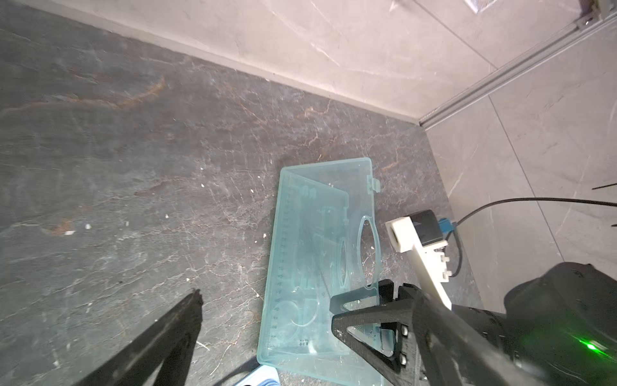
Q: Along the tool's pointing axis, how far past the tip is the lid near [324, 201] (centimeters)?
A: 29.1 cm
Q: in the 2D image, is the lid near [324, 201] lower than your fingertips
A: no
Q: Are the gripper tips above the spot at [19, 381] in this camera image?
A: yes
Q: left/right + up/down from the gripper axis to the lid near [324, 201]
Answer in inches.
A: 1.3 in to the right, then 4.9 in down
